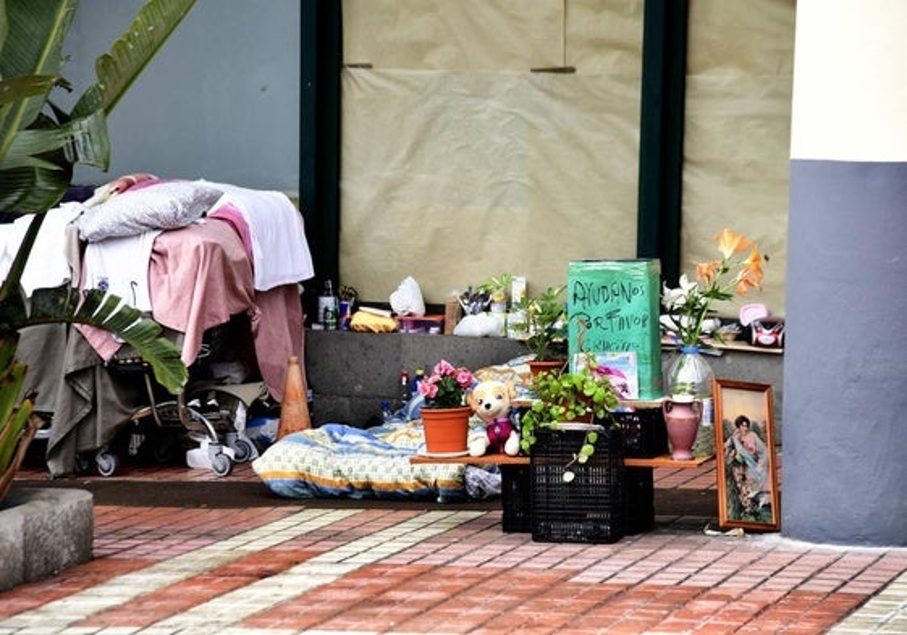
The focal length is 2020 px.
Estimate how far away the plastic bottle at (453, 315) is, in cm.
1363.3
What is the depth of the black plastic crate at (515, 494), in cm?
1003.9
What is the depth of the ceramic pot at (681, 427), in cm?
971.1
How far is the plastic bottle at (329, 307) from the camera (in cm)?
1386.7
